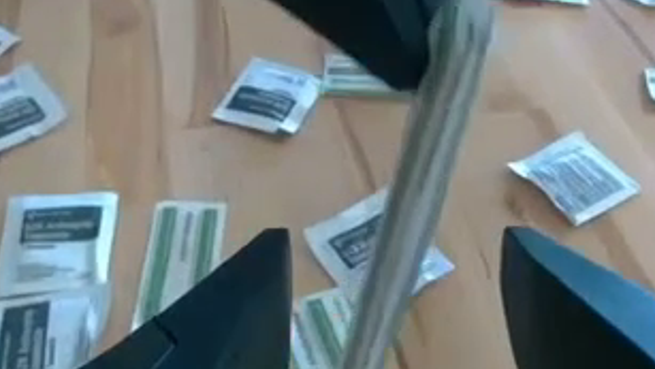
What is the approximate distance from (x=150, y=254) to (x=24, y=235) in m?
0.062

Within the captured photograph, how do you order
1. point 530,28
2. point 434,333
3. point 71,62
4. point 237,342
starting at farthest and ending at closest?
1. point 530,28
2. point 71,62
3. point 434,333
4. point 237,342

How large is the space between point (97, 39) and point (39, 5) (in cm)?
5.7

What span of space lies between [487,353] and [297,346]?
3.26 inches

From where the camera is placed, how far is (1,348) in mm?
300

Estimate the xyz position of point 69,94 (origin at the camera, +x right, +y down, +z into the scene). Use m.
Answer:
(-0.148, -0.052, 0.402)

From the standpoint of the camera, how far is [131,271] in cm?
32.6

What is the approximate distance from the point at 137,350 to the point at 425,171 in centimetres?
6.6

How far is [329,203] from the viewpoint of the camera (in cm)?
35.7

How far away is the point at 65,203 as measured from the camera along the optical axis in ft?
1.148

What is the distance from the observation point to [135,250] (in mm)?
334

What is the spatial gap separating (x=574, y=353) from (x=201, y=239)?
0.272m

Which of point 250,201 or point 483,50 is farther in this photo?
point 250,201

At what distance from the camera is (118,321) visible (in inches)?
12.21

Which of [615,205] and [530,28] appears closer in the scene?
[615,205]

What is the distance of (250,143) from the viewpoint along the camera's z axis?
0.382 m

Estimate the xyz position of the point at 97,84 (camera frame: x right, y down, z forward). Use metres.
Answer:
(-0.135, -0.059, 0.408)

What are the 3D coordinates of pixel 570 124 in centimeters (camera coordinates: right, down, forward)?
(14.2, -3.5, 40.1)

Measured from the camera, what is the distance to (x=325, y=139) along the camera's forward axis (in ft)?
1.267

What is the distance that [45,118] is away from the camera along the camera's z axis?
387mm

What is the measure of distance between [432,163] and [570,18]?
396 millimetres

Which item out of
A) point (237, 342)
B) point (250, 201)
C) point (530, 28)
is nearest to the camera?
point (237, 342)

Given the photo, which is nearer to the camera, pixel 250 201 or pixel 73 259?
pixel 73 259
